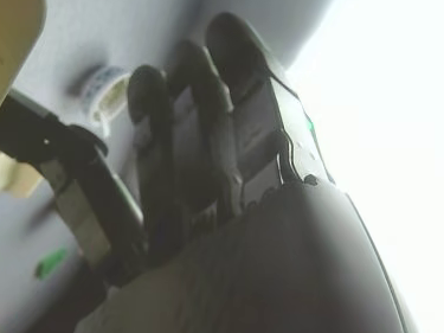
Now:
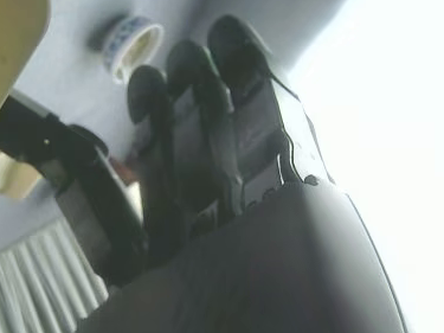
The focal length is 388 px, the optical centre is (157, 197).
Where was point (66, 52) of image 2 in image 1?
[46, 101]
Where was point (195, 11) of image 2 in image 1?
[172, 54]
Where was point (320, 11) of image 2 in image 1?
[282, 55]
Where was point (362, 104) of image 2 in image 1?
[328, 137]
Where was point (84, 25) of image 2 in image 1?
[62, 78]
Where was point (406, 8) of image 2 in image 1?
[359, 53]
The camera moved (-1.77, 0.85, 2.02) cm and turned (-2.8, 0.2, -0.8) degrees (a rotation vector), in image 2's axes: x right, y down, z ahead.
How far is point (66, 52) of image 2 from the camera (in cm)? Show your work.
Match in image 1: (46, 101)
Lens distortion: small
Corrected for the turn = (46, 101) rotated by (2.8, -0.2, 0.8) degrees = (45, 79)
Shift in y = 79 - 52 = 27 px
Pixels from centre = 79 - 197 = -118 px
Depth = (focal length × move down - pixels from centre × move ahead) / shift = (388 × 0.85 - (-118) × 2.02) / 27 = (329.8 - (-238.36)) / 27 = 568.16 / 27 = 21.0 cm
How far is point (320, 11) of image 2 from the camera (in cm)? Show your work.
Match in image 1: (282, 55)
Lens distortion: small
Corrected for the turn = (282, 55) rotated by (2.8, -0.2, 0.8) degrees = (285, 35)
Shift in x = 285 - 320 = -35 px
Pixels from centre = 285 - 157 = 128 px
Depth = (focal length × move right - pixels from centre × move ahead) / shift = (388 × (-1.77) - 128 × 2.02) / (-35) = (-686.76 - 258.56) / (-35) = -945.32 / (-35) = 27.0 cm
